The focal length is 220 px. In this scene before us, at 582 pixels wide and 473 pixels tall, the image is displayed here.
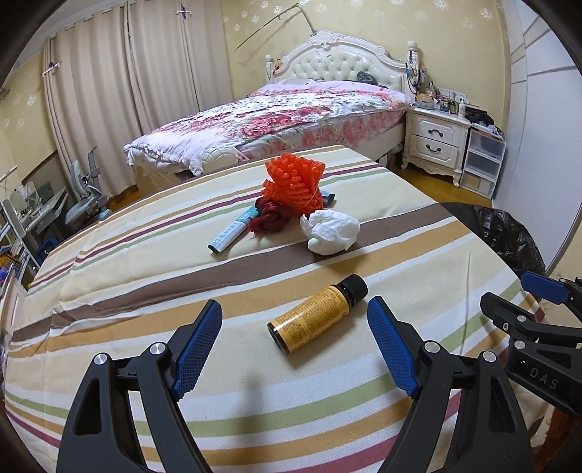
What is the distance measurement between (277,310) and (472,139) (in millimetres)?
1878

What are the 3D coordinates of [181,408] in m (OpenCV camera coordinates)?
(-0.075, 0.109, 0.104)

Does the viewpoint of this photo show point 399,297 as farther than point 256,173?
No

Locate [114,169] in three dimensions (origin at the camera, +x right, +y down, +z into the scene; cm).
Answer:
(-208.9, -87.1, 185.5)

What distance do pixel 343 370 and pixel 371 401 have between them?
0.028 metres

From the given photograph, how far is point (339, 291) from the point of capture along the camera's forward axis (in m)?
0.141

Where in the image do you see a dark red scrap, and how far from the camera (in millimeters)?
[271,218], 209 millimeters

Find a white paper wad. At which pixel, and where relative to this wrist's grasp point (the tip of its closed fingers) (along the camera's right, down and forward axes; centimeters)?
(329, 231), offset (2.8, -4.5, 4.0)

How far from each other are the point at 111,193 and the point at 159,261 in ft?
9.009

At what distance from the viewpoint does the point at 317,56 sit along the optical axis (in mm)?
1766

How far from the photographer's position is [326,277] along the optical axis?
6.93 inches

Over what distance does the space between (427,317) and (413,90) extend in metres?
2.144

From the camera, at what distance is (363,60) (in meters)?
1.523

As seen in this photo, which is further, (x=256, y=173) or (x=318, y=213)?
(x=256, y=173)

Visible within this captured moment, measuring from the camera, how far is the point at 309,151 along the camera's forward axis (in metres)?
0.399

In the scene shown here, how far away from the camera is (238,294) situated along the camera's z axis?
174 mm

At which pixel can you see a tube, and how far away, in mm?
(231,233), 218 mm

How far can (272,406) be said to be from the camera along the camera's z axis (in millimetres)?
107

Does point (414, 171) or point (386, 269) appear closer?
point (386, 269)

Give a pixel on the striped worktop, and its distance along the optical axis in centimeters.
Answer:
(146,291), 18.4 centimeters

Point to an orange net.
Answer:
[295, 182]

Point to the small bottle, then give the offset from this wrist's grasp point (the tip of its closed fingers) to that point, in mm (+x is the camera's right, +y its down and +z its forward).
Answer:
[317, 318], offset (15, 11, 0)

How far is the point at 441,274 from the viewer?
0.159 m
